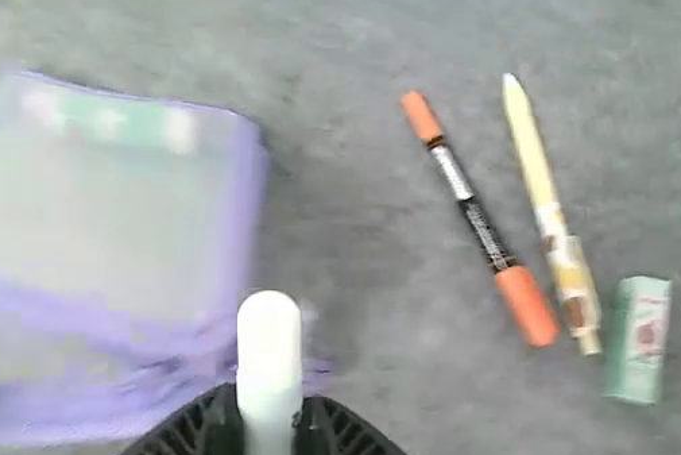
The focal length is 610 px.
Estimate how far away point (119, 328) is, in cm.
30.4
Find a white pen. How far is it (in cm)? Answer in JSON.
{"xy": [271, 353], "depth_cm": 11.9}
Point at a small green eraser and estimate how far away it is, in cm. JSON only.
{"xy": [639, 338], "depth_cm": 28.7}
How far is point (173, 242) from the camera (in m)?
0.31
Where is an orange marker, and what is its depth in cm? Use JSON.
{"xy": [478, 235], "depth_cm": 30.4}
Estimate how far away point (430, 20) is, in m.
0.32
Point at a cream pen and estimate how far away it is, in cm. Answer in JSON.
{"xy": [545, 209], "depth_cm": 30.0}
